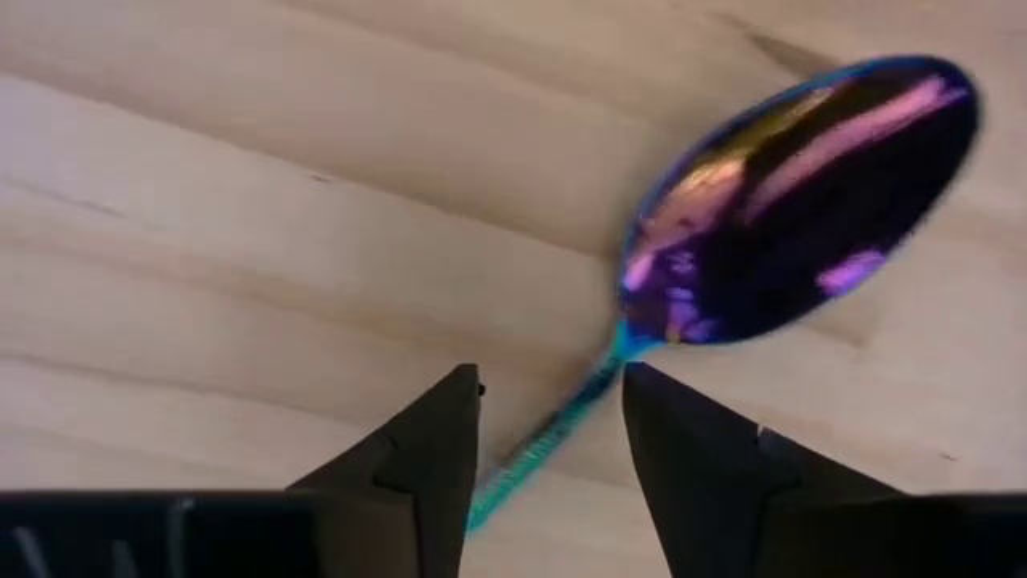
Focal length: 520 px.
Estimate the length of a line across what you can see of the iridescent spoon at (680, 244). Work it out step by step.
Actual size ≈ 3.8 cm
Edges: (648, 193), (741, 339)
Size in pixels = √((741 - 648)² + (339 - 193)²) = 173 px
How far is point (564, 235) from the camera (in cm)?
12.5
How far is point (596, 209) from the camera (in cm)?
12.4
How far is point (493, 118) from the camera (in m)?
0.118
